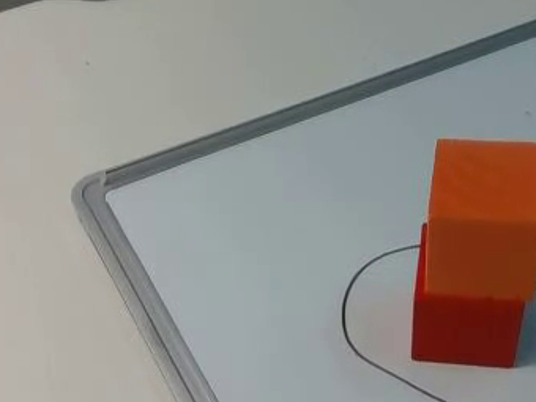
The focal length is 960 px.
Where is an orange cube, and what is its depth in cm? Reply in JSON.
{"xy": [487, 185], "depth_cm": 41.2}
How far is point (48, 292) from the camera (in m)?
0.527
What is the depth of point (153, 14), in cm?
70.5
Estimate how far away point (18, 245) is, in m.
0.552
